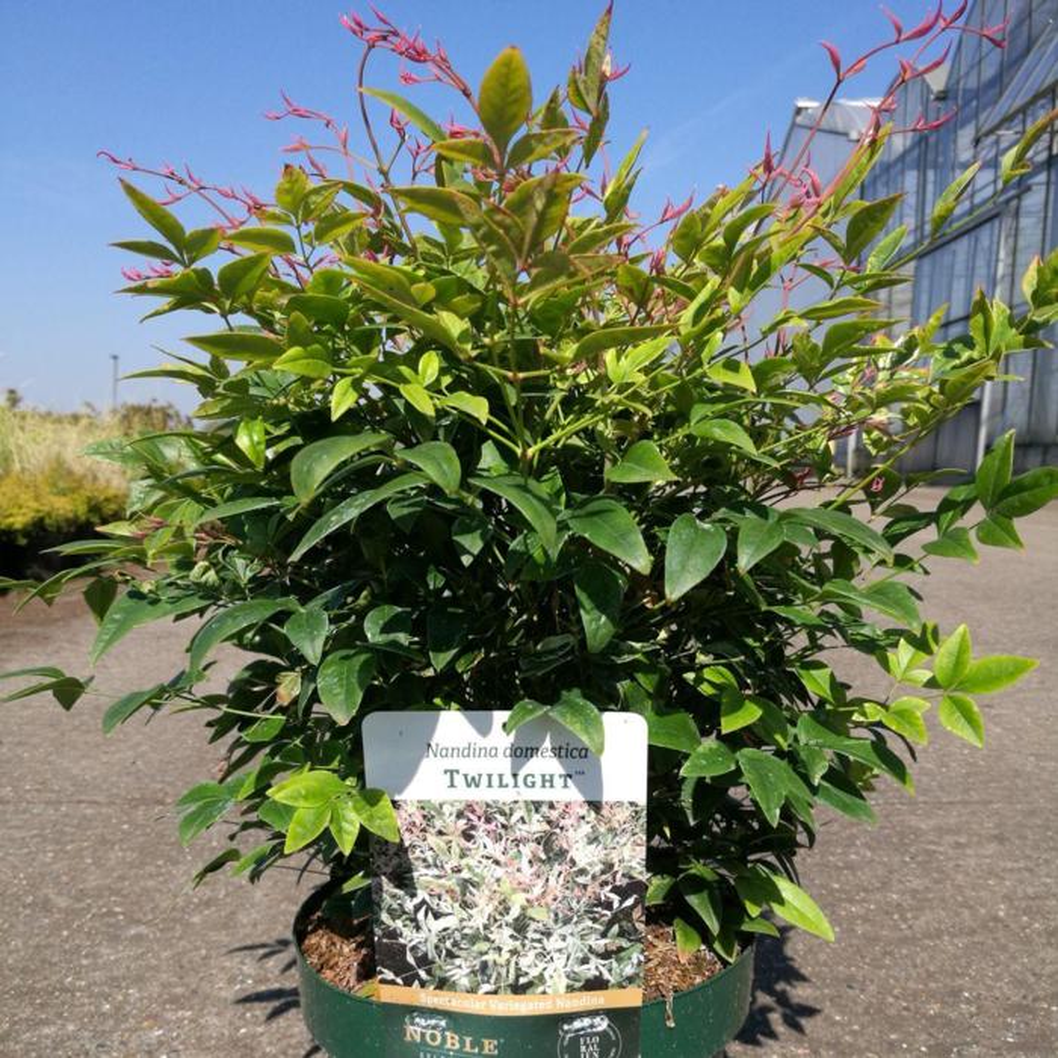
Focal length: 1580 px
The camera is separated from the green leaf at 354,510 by 63 cm.
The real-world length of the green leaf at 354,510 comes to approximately 6 cm.
